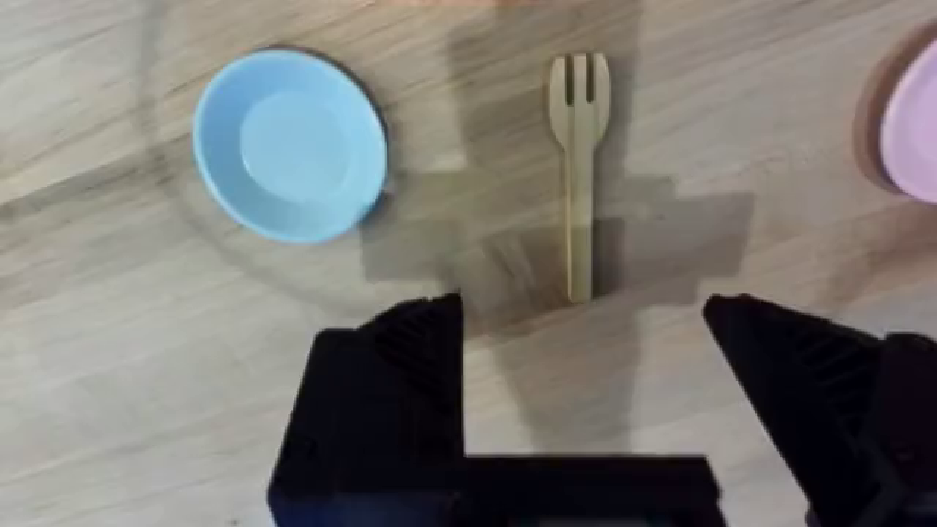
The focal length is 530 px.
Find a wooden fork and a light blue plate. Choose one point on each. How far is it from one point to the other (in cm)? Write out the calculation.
Wooden fork: pixel (580, 79), depth ≈ 22.1 cm
Light blue plate: pixel (287, 136), depth ≈ 22.5 cm
Difference across the image ≈ 12.5 cm
Depth difference = 22.5 - 22.1 = 0.4 cm
Straight-line distance = sqrt(difference across the image^2 + depth difference^2) = sqrt(12.5^2 + 0.4^2) = 12.5 cm
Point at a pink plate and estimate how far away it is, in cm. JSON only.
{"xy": [909, 123], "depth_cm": 23.0}
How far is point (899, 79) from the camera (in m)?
0.22
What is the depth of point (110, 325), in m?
0.27
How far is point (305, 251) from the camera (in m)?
0.25
